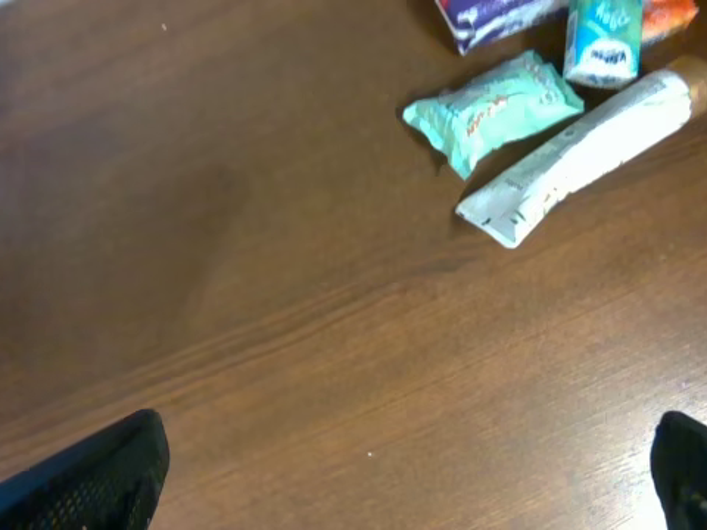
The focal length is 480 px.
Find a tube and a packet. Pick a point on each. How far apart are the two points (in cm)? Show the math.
Tube: pixel (673, 94), depth ≈ 35.2 cm
Packet: pixel (516, 100), depth ≈ 36.5 cm
Gap across the image ≈ 11.4 cm
Depth gap = 36.5 − 35.2 = 1.3 cm
Straight-line distance = √(gap across the image² + depth gap²) = √(11.4² + 1.3²) = 11.5 cm
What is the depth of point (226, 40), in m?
0.443
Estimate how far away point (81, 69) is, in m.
0.444
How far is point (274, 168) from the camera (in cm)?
41.2
